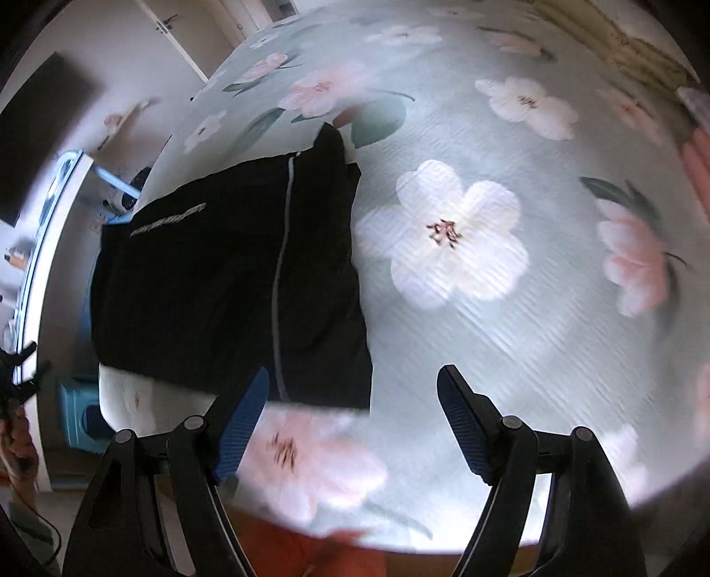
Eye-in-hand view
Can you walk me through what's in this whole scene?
A folded black garment with a thin grey stripe lies on a pale grey-green bed cover printed with large white and pink flowers. Two dark gripper fingers with blue-grey inner pads reach in from the bottom of the view. On the left are a white piece of furniture, a dark panel on the wall, and a hand holding another dark device, with a door farther back.
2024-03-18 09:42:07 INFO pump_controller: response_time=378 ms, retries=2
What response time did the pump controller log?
378 ms
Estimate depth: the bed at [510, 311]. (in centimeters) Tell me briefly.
Depth: 24.0 cm.
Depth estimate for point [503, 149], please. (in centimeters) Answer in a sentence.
It's about 29.8 cm away.
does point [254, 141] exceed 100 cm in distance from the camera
no
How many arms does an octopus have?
An octopus has eight arms.
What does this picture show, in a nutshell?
A gripper is held over a flower-patterned bed with a folded black piece of clothing on it.
